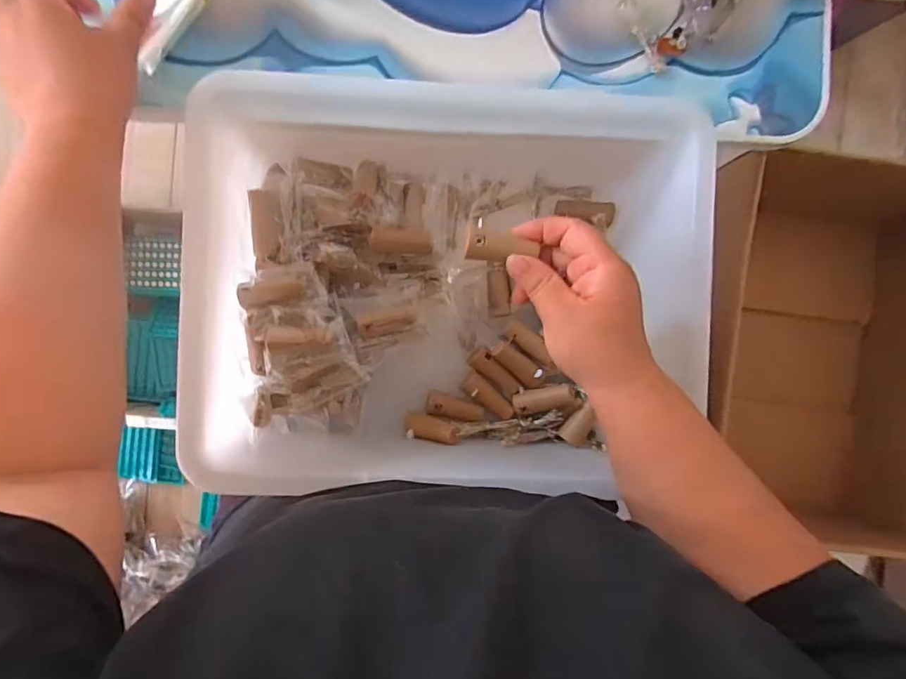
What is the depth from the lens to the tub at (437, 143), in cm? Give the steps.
Opposite edges: (180, 284), (711, 284)
True span across the view ≈ 42.4 cm
Span in the image = 711 - 180 = 531 px
Focal length ≈ 510 px
Distance = focal length * true span / span in the image = 510 * 42.4 / 531 = 40.7 cm
